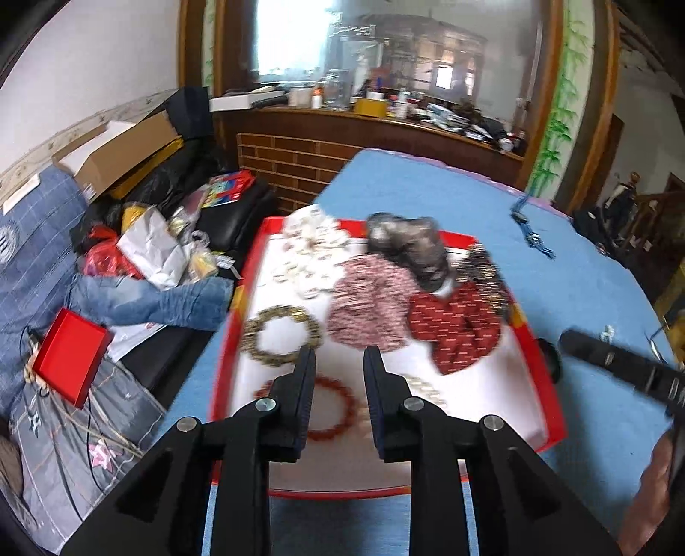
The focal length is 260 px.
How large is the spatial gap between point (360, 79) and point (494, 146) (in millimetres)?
510

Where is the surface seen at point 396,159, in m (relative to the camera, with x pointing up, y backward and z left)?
(0.322, -0.604, -0.141)

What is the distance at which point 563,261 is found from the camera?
0.368 metres

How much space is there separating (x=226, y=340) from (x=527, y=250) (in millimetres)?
460

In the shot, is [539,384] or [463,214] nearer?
[539,384]

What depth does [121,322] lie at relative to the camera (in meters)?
0.530

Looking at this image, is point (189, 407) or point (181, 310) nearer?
point (189, 407)

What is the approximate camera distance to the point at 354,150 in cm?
78.9

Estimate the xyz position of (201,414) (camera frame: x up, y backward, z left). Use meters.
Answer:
(-0.095, -0.159, 0.103)

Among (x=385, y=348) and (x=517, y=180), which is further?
(x=517, y=180)

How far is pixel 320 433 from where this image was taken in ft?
0.511

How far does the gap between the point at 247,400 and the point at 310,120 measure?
880 millimetres

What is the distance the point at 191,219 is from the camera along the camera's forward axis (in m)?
0.784

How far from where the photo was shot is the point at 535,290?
29.7cm

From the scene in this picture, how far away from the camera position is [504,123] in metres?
0.686

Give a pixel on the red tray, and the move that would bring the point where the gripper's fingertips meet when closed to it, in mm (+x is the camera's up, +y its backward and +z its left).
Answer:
(533, 341), offset (-19, -69, -185)

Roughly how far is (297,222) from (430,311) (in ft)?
0.463

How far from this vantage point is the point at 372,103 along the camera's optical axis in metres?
0.665
